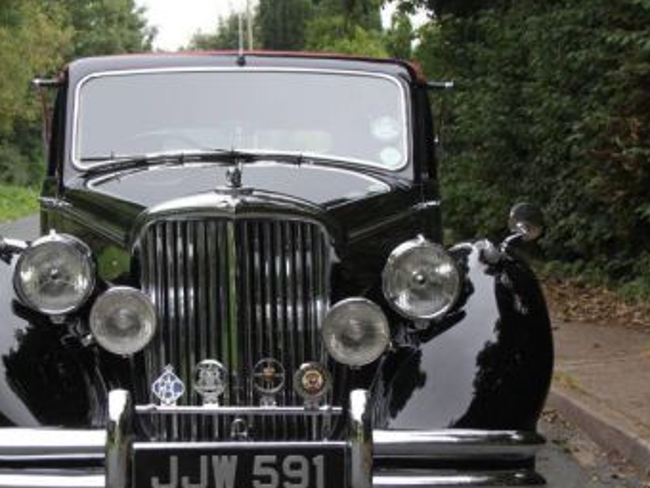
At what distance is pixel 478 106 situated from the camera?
660 inches

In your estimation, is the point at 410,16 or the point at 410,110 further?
the point at 410,16

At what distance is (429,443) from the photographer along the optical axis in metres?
4.83

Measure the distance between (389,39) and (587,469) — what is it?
2126 centimetres

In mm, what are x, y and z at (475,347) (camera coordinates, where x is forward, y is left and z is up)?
(5147, -529, -365)

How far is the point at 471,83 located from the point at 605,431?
9778 millimetres

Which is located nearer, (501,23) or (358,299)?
(358,299)

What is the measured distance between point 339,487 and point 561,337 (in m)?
6.82

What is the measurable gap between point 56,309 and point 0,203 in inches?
1708

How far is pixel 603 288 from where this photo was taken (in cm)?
1395

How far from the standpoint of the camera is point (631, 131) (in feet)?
41.6

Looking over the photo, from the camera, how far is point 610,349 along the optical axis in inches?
418

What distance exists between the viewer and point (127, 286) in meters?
5.12

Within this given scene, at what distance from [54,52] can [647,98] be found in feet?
147

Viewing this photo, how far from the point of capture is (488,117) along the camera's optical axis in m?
16.4

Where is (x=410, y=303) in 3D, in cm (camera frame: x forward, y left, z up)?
(517, -30, -21)

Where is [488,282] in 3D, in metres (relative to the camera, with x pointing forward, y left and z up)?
(5.46, -0.61, -0.14)

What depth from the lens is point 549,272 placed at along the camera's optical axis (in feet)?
49.9

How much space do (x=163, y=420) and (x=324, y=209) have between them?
3.39 ft

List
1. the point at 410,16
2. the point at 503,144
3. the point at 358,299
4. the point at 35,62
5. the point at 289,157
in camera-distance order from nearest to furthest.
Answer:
the point at 358,299 < the point at 289,157 < the point at 503,144 < the point at 410,16 < the point at 35,62

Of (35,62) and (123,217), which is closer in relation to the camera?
(123,217)

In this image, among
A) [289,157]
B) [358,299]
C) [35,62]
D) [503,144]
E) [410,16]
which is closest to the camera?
[358,299]

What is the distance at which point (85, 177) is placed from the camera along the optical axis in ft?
20.4
